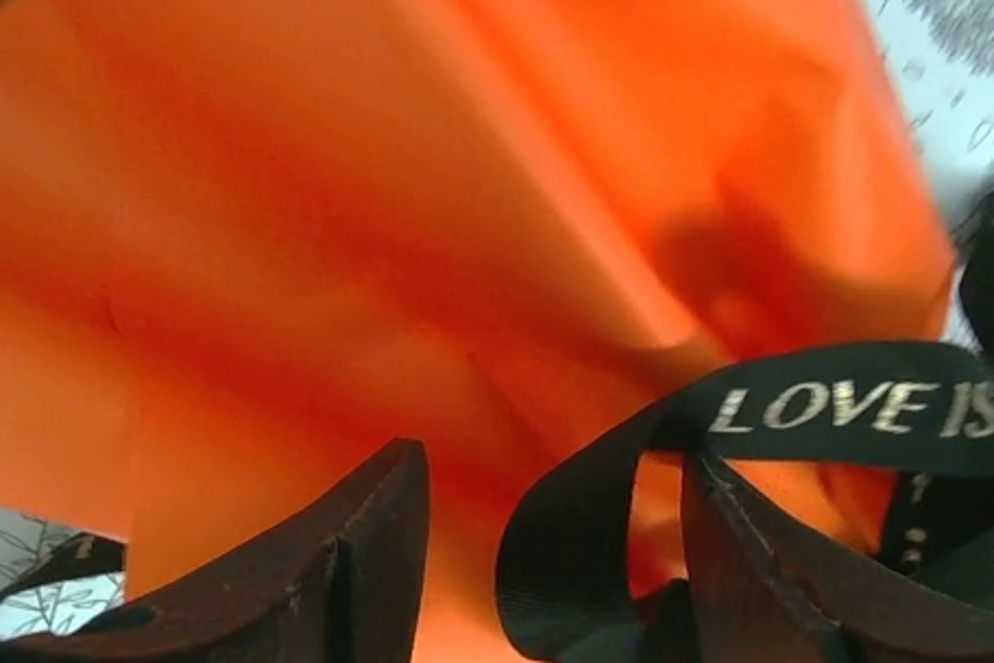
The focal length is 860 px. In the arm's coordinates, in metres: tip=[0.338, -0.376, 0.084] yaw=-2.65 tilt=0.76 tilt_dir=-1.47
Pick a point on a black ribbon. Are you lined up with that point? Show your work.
Black ribbon: at (859, 408)
Going straight down, the gripper lands at: (552, 462)
Offset right in the picture ≈ 0.048 m
Offset up in the picture ≈ 0.011 m
Picture right, in the arm's axes = (cos(yaw), sin(yaw)) = (cos(-2.65), sin(-2.65)) = (-0.882, -0.472)
Picture up, in the arm's axes = (-sin(yaw), cos(yaw)) = (0.472, -0.882)
Move = offset right * picture right + offset up * picture up = 0.048 * (-0.882, -0.472) + 0.011 * (0.472, -0.882) = (-0.037, -0.032) m
Goal = tip + move = (0.338, -0.376) + (-0.037, -0.032) = (0.301, -0.408) m
Length of the move = sqrt((-0.037)^2 + (-0.032)^2) = 0.049 m
Lined up (within 0.02 m)? 0.049 >= 0.02, so no
